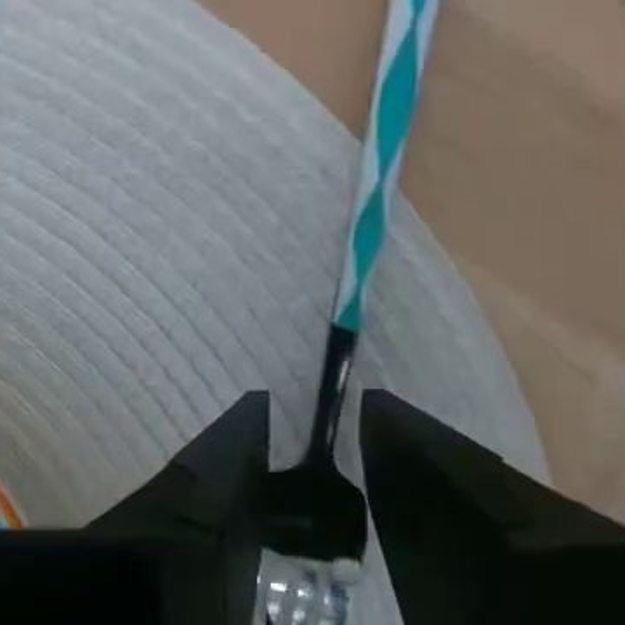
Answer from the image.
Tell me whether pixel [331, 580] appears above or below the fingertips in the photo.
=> In the photo, pixel [331, 580] is below the fingertips.
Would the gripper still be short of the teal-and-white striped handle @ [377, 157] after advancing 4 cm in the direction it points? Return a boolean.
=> false
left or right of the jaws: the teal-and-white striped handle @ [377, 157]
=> That's right.
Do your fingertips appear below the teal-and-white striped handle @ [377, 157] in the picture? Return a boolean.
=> True.
